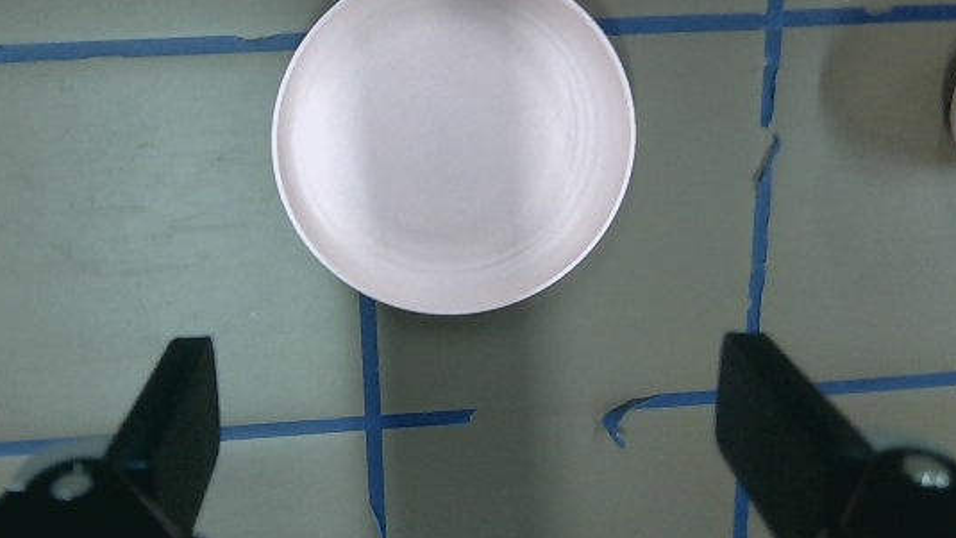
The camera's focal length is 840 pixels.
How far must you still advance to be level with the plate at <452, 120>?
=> About 31.7 cm.
